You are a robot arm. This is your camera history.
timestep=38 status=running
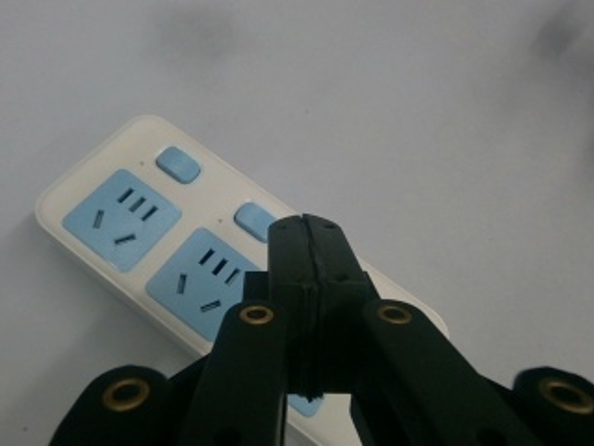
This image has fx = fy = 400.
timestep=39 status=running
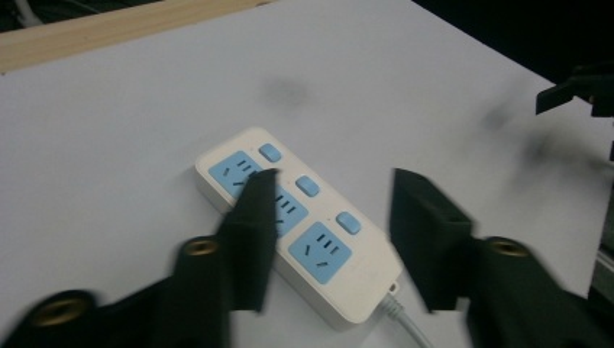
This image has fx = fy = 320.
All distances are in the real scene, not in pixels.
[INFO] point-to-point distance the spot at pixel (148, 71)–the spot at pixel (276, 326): 27.6 cm
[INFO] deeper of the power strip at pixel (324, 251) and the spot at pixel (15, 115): the spot at pixel (15, 115)
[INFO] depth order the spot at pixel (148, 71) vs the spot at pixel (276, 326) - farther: the spot at pixel (148, 71)
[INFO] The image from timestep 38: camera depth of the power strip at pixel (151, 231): 15.5 cm
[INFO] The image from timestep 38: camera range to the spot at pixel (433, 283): 21.0 cm
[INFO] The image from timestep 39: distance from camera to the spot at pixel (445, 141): 36.0 cm
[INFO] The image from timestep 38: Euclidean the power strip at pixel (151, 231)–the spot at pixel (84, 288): 4.4 cm
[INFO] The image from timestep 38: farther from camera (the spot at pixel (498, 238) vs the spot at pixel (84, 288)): the spot at pixel (498, 238)
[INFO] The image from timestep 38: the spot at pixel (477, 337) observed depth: 20.3 cm
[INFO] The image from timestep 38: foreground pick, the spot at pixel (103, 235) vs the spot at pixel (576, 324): the spot at pixel (103, 235)
